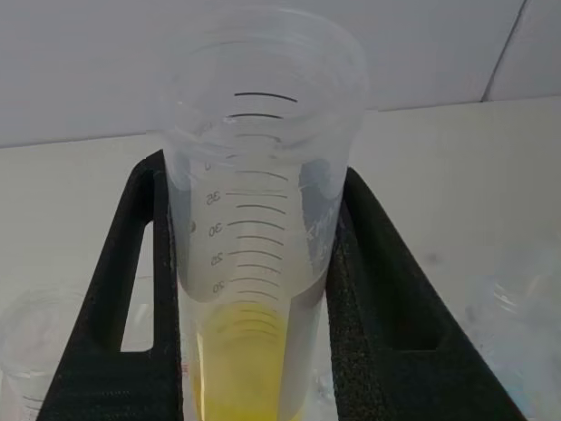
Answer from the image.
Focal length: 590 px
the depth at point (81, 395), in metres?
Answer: Its depth is about 0.070 metres.
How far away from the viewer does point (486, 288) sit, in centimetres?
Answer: Looks like 34.5 centimetres.
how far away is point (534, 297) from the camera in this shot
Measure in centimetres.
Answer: Roughly 34.4 centimetres.
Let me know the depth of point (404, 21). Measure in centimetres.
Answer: It's about 38.4 centimetres away.
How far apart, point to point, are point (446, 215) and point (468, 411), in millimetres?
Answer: I get 316 millimetres.
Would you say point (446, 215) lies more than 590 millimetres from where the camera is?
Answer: No.
